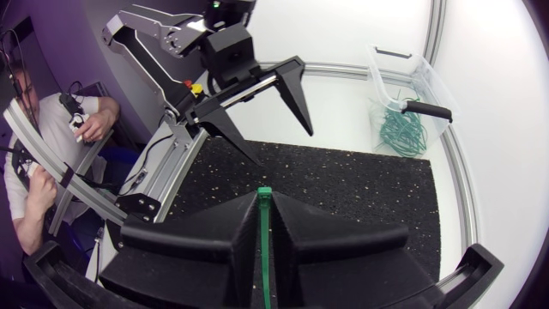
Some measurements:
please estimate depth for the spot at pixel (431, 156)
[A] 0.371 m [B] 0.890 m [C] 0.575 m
[A]

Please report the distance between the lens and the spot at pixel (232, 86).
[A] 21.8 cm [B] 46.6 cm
[A]

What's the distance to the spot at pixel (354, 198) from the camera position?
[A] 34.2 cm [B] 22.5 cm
[A]

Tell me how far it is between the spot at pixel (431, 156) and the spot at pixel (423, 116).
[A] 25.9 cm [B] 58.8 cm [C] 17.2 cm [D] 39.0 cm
[C]

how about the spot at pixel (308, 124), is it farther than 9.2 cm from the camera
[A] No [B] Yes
[B]

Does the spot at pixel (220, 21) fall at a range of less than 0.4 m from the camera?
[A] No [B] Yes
[B]

